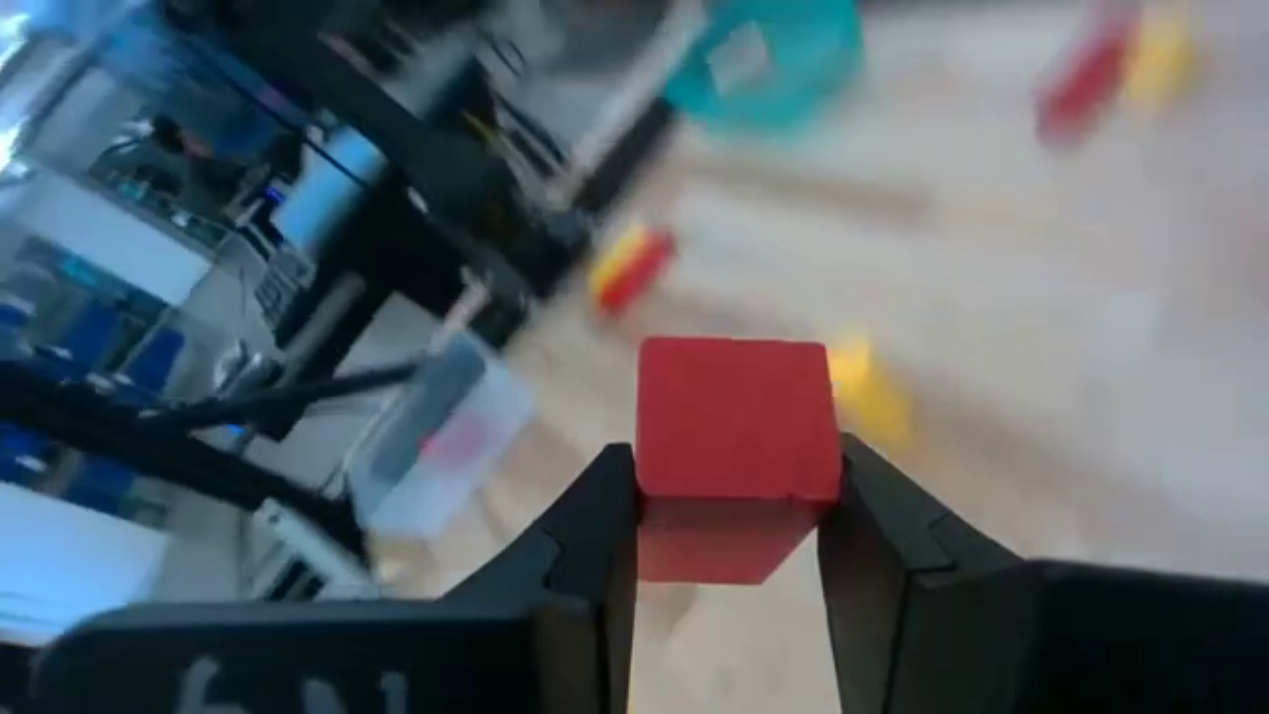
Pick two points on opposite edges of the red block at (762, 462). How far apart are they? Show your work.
True span ≈ 2.8 cm
Edges: (638, 458), (842, 465)
Apparent span = √((842 - 638)² + (465 - 458)²) = 204 px
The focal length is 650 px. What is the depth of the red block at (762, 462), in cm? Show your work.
Distance from the camera = focal length × true span / apparent span = 650 × 2.8 / 204 = 8.9 cm
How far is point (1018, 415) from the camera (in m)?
0.326
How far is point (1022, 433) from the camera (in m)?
0.322
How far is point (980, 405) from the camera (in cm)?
34.2
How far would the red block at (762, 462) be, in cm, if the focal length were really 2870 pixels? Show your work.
Distance from the camera = focal length × true span / apparent span = 2870 × 2.8 / 204 = 39.4 cm
